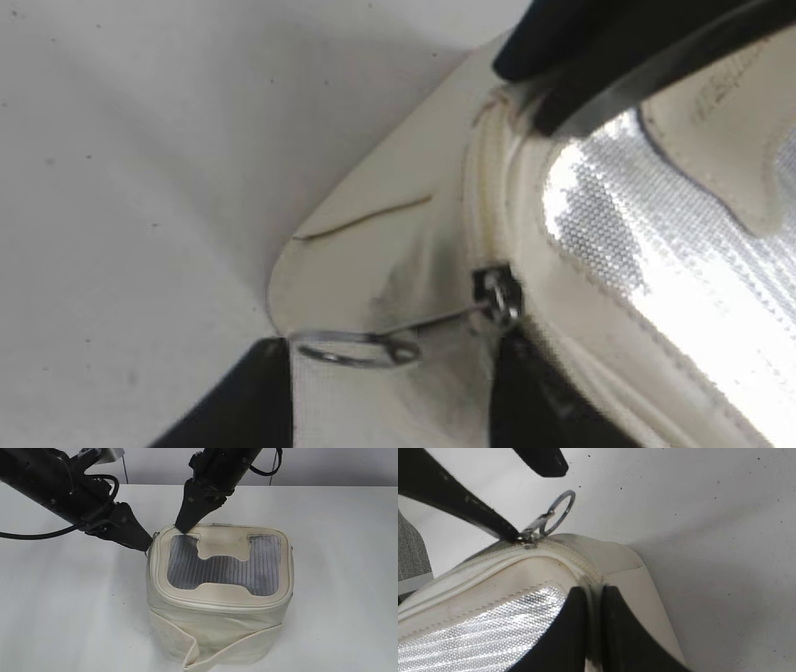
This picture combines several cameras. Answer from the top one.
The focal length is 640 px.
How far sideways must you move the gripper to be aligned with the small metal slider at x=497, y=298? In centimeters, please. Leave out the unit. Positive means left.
-1.9
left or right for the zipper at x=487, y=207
right
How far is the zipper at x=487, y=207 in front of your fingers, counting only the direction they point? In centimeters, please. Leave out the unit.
1.2
